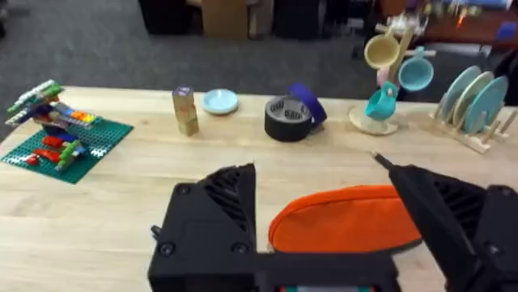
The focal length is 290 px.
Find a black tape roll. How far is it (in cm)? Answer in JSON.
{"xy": [286, 113], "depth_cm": 62.6}
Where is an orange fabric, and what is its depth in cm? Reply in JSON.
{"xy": [353, 219], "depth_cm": 36.0}
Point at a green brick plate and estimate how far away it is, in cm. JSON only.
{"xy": [99, 138], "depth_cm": 56.3}
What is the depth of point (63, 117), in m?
0.50
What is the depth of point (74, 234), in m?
0.42
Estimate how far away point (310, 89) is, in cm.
236.5
